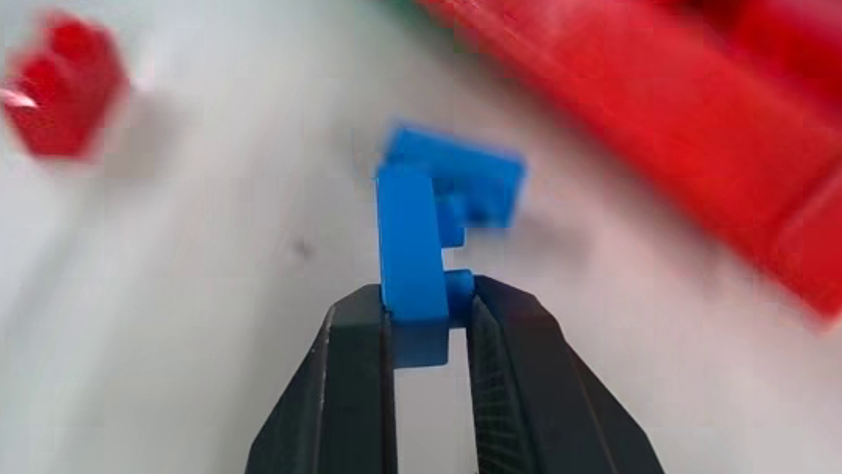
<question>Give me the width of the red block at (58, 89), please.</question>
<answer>Roughly 2.6 centimetres.</answer>
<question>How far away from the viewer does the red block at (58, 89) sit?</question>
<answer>Roughly 14.6 centimetres.</answer>
